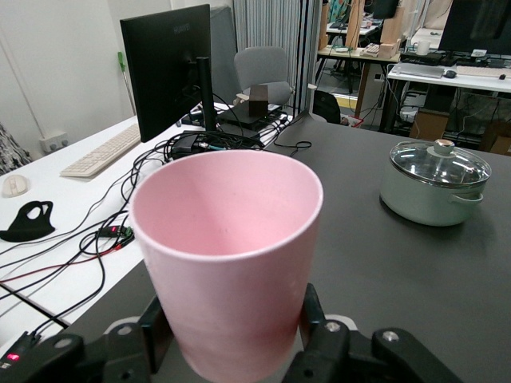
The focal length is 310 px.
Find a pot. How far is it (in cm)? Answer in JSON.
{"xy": [435, 179], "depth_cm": 72.2}
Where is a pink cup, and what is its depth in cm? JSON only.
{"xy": [224, 221], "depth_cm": 16.1}
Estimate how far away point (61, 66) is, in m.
2.081
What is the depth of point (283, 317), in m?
0.118
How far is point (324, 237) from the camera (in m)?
0.774
